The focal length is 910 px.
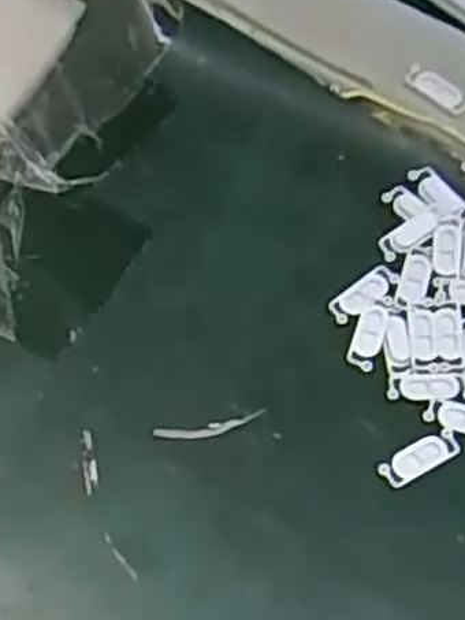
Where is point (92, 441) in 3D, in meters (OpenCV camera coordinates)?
(-0.040, 0.038, 0.256)

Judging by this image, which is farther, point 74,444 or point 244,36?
point 244,36

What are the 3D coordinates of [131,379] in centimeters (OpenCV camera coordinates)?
(-3.0, 2.1, 26.7)

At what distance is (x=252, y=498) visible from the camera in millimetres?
251

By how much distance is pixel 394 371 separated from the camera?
26.8cm

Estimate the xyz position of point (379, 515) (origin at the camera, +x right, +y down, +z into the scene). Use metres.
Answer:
(0.040, 0.057, 0.249)

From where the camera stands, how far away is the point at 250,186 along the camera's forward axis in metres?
0.30

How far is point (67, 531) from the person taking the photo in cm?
24.6

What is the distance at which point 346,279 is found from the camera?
0.924 ft

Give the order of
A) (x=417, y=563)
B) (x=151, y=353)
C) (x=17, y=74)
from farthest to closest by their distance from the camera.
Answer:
1. (x=17, y=74)
2. (x=151, y=353)
3. (x=417, y=563)

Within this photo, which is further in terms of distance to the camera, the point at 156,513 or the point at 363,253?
the point at 363,253

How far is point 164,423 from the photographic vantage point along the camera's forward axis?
0.852 feet

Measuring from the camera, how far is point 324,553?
0.24m

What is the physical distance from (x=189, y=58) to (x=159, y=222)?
0.201 feet

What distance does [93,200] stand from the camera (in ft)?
0.97

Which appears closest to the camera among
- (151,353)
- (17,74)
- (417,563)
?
(417,563)

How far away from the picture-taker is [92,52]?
0.32m

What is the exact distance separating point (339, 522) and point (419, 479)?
2.5cm

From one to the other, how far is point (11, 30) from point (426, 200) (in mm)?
150

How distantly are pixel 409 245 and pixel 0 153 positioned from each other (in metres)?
0.13

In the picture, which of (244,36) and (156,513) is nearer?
(156,513)

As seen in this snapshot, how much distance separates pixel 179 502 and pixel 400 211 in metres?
0.12
